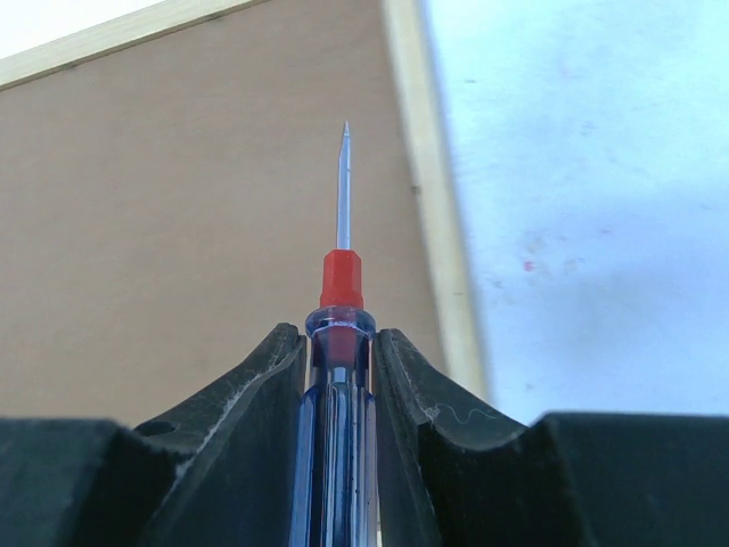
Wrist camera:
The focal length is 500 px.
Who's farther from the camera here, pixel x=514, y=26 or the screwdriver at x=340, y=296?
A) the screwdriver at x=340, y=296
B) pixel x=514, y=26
B)
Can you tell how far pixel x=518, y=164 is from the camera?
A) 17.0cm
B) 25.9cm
B)
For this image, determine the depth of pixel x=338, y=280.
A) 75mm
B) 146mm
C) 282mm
B)
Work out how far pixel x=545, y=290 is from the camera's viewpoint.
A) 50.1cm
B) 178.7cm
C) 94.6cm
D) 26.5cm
D)
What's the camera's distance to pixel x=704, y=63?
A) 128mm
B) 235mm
B)
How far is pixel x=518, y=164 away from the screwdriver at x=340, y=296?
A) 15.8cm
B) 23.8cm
A)
